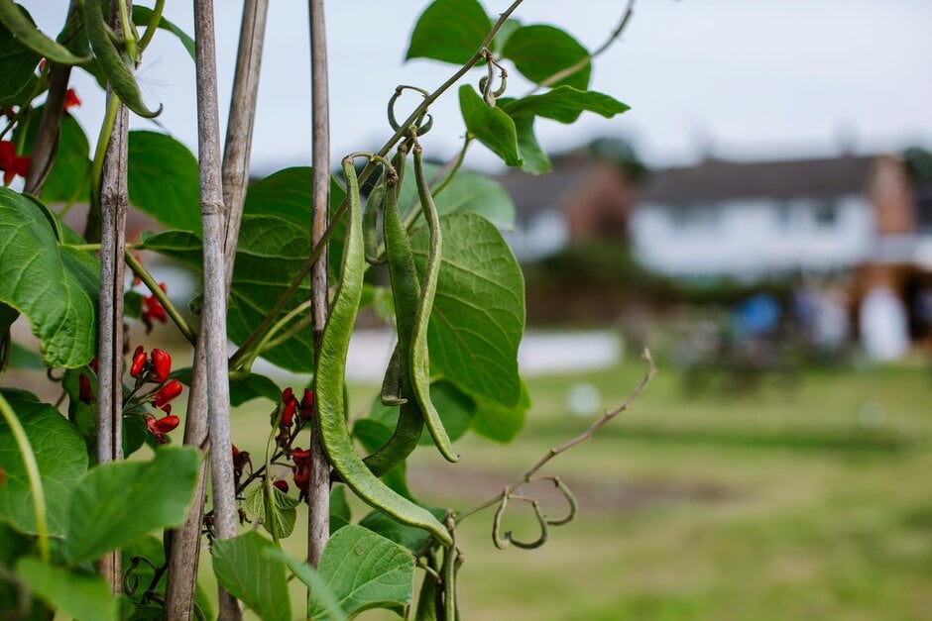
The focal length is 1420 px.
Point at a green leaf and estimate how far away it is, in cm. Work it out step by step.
Location: (475, 309)
Edges: (463, 212), (487, 398)
Size in the image = √((487 - 463)² + (398 - 212)²) = 188 px
Actual size ≈ 11.4 cm
Distance from the camera = focal length × actual size / size in the image = 1420 × 11.4 / 188 = 86.1 cm
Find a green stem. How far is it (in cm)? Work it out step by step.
Location: (102, 151)
Edges: (91, 209), (113, 93)
Size in the image = √((113 - 91)² + (209 - 93)²) = 118 px
Actual size ≈ 6.5 cm
Distance from the camera = focal length × actual size / size in the image = 1420 × 6.5 / 118 = 78.2 cm
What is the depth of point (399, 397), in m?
0.750
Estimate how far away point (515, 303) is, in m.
0.847
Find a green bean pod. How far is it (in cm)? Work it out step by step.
Location: (335, 383)
Edges: (344, 160), (377, 508)
Size in the image = √((377 - 344)² + (508 - 160)²) = 350 px
Actual size ≈ 17.8 cm
Distance from the camera = focal length × actual size / size in the image = 1420 × 17.8 / 350 = 72.2 cm
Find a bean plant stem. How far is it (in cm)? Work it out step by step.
Location: (160, 296)
Edges: (124, 252), (195, 342)
Size in the image = √((195 - 124)² + (342 - 252)²) = 115 px
Actual size ≈ 6.3 cm
Distance from the camera = focal length × actual size / size in the image = 1420 × 6.3 / 115 = 77.8 cm
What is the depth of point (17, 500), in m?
0.676
